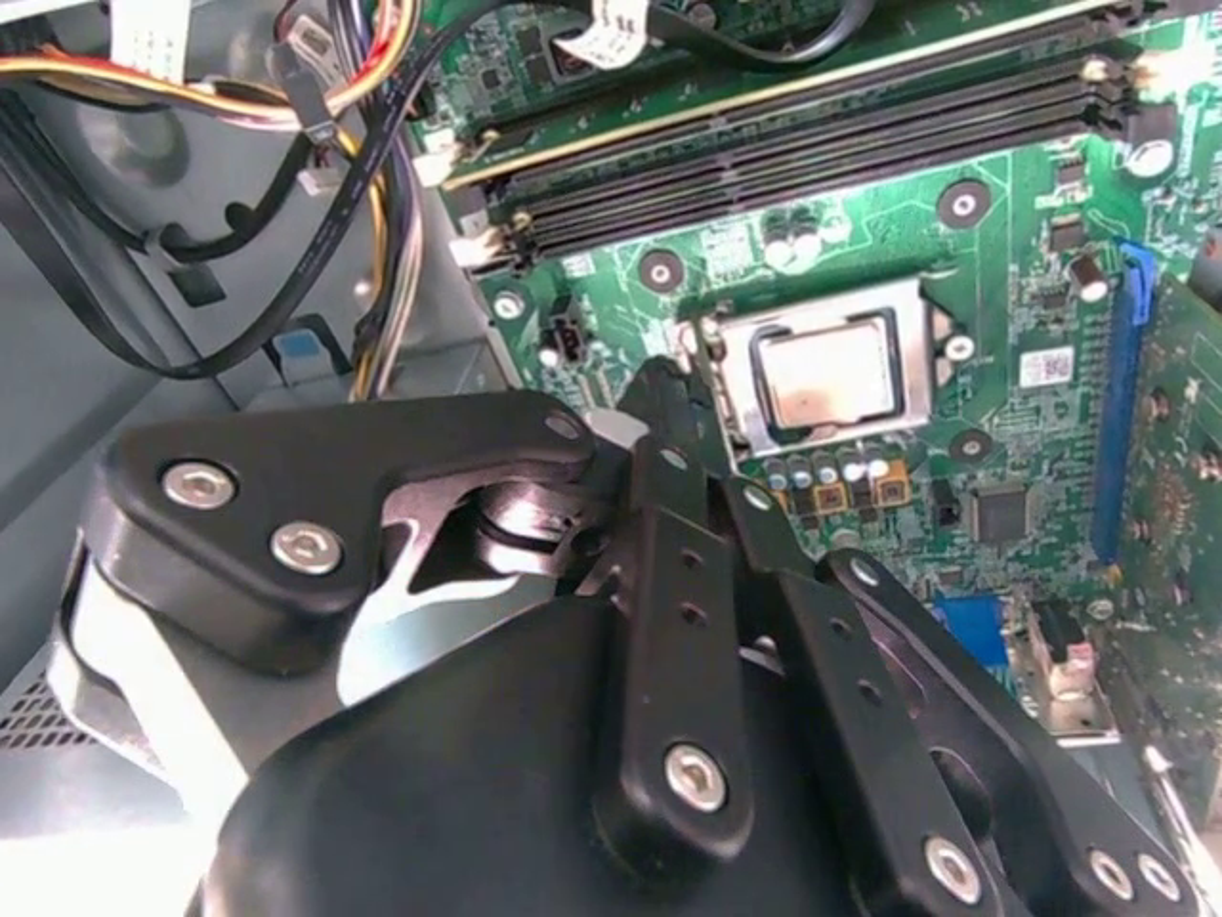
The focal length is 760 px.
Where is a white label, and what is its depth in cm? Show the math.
Location: (1041, 367)
Opposite edges: (1020, 370), (1073, 364)
Apparent size = √((1073 - 1020)² + (370 - 364)²) = 53 px
Actual size ≈ 1.4 cm
Distance from the camera = focal length × actual size / apparent size = 760 × 1.4 / 53 = 20.1 cm
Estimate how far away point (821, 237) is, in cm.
19.2
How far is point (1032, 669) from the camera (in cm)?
26.0
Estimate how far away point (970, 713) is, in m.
0.098
